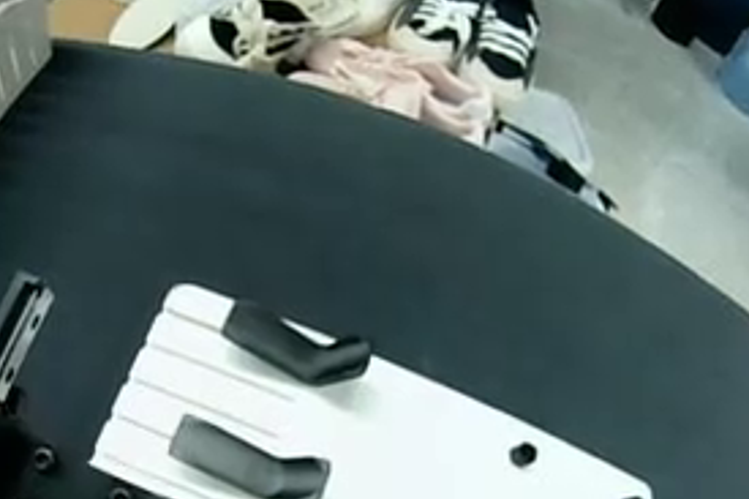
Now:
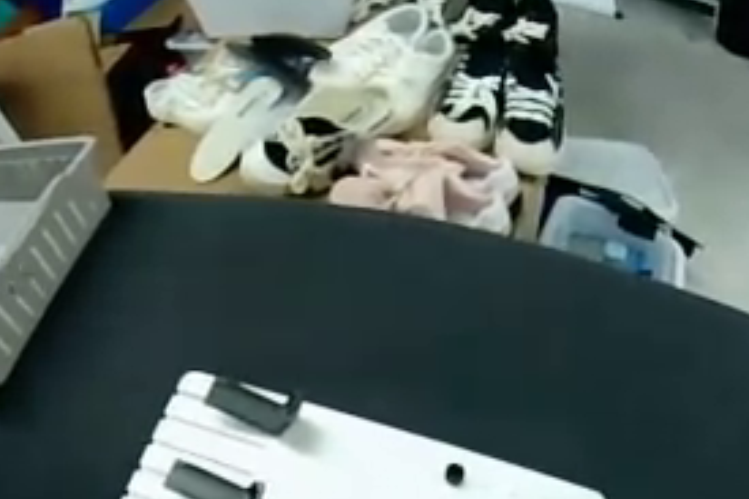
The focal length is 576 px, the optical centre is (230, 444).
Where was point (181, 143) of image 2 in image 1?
[101, 8]
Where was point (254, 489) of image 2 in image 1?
[304, 465]
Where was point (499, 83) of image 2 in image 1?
[477, 11]
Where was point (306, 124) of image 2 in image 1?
[268, 6]
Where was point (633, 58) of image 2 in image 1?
[558, 13]
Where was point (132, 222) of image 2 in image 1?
[78, 77]
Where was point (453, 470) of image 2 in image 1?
[522, 450]
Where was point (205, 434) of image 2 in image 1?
[212, 377]
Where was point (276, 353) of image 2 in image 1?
[297, 272]
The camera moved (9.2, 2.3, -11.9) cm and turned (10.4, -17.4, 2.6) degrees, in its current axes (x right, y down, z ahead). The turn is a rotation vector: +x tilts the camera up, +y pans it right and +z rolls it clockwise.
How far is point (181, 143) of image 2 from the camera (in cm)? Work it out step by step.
In image 1: (101, 8)
Lens distortion: too large to triangulate
Estimated depth ≈ 92.3 cm
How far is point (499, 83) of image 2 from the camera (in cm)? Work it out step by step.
In image 1: (477, 11)
Lens distortion: too large to triangulate
Estimated depth ≈ 68.3 cm
